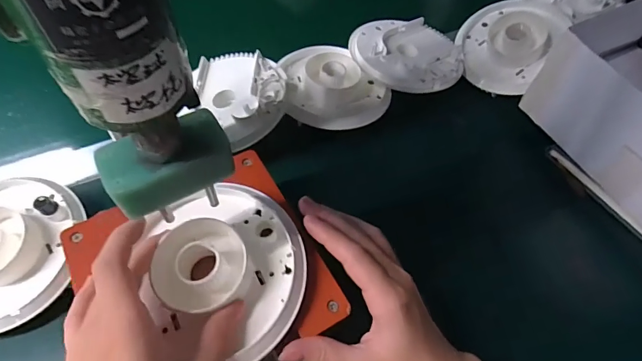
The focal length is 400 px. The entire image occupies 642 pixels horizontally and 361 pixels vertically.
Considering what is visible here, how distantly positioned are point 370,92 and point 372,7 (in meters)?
0.815

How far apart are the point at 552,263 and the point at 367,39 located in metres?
0.304

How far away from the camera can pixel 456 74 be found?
424 mm

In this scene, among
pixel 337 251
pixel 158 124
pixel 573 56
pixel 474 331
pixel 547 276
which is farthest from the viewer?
pixel 474 331

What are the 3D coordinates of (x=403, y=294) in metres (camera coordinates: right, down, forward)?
(0.049, 0.068, 0.236)

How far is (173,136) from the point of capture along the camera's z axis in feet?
0.598

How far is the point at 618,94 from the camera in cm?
30.5

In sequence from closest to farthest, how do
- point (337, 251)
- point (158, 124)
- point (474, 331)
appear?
point (158, 124) < point (337, 251) < point (474, 331)

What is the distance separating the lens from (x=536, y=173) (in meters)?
0.420

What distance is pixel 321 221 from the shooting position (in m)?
0.256

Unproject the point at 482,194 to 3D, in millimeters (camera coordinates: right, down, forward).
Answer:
(191, 17, 475)

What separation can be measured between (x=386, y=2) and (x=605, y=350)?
100.1 centimetres

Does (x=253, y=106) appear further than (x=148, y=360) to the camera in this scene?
Yes

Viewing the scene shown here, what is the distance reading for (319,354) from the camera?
237mm

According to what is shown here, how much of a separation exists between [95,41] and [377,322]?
198mm

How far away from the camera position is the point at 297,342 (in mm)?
236

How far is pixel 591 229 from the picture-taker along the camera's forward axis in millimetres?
376

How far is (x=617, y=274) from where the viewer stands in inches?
13.99

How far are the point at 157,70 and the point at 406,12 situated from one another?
111.3 cm

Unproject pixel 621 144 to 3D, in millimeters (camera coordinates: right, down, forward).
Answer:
(238, -28, 317)

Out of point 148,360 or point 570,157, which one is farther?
point 570,157

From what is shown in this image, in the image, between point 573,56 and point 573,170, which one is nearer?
point 573,56

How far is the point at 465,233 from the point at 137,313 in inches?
15.72
